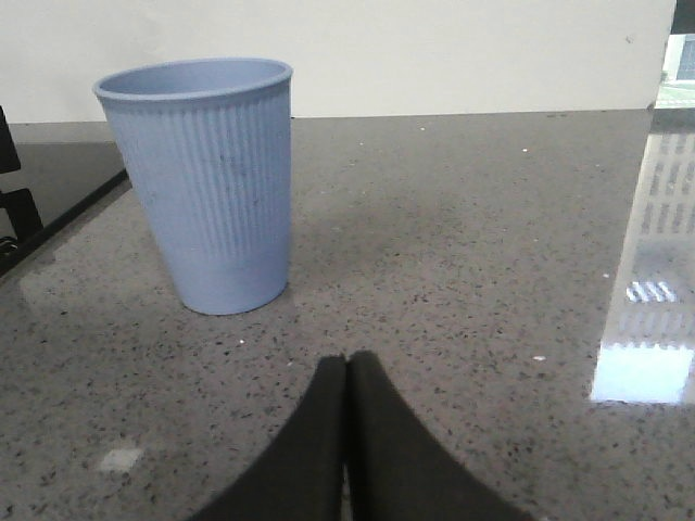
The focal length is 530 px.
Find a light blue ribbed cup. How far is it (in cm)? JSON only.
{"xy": [207, 185], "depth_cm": 21.5}
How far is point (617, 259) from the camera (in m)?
0.284
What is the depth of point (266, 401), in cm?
20.4
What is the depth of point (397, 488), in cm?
6.7
